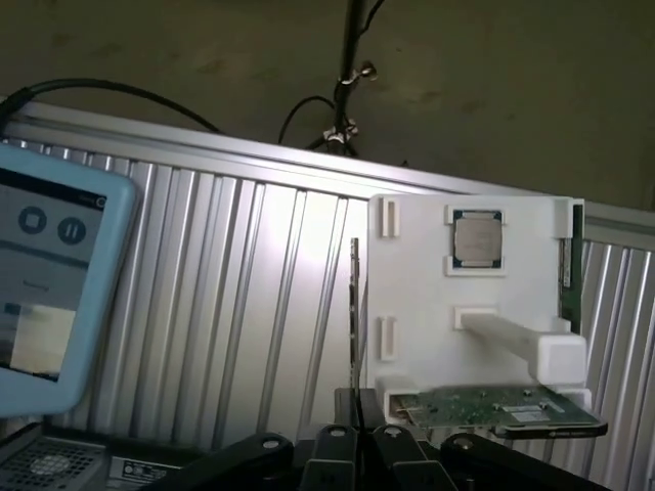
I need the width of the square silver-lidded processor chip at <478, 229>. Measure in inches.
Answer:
approximately 1.7 inches
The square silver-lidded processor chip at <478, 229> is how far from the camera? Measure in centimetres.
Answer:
approximately 36.5 centimetres
